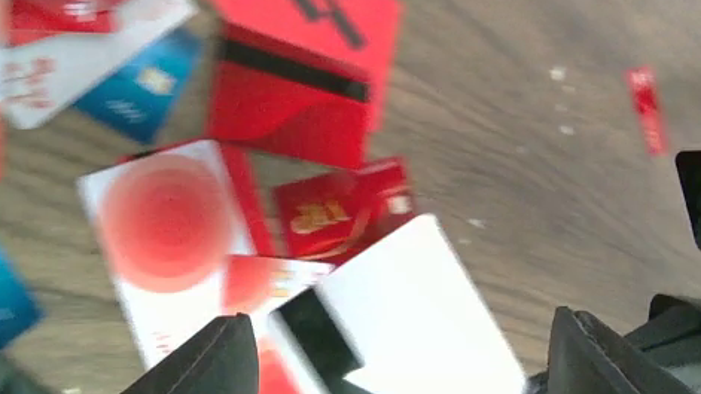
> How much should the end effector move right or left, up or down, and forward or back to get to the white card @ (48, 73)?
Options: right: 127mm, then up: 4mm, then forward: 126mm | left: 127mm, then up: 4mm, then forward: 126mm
left: 127mm, then up: 4mm, then forward: 126mm
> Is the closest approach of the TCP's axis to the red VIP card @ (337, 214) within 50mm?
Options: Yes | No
No
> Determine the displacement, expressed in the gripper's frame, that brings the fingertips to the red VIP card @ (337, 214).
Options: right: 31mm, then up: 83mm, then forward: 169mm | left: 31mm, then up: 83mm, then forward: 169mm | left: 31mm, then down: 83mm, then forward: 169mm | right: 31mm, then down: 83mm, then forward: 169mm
left: 31mm, then down: 83mm, then forward: 169mm
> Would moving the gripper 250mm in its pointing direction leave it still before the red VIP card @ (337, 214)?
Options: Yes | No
No
